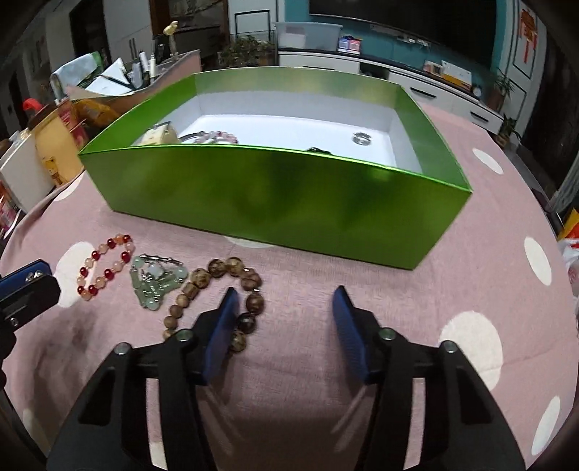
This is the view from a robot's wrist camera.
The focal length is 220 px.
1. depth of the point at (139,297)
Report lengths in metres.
I'd say 0.119 metres.
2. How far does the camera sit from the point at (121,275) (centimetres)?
13.4 centimetres or so.
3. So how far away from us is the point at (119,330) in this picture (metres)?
Roughly 0.109 metres.
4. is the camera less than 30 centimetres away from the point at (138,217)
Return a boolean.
true
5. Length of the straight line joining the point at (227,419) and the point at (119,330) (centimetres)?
9.0 centimetres or so.
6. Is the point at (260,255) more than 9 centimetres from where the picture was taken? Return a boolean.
true
